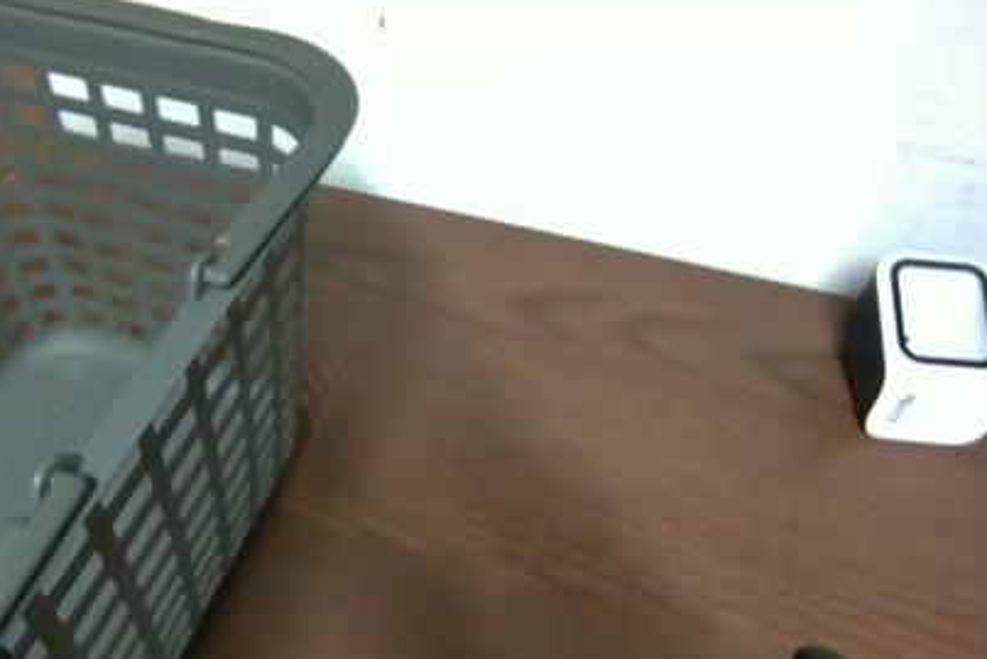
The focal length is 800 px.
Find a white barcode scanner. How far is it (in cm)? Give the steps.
Location: (929, 363)
Edge pixels: (928, 256), (928, 442)
Span in the image = 442 − 256 = 186 px
True span ≈ 13.7 cm
Depth = focal length × true span ÷ span in the image = 800 × 13.7 ÷ 186 = 58.9 cm
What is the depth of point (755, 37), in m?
0.56
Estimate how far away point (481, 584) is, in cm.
51.6
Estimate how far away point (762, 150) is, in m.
0.62
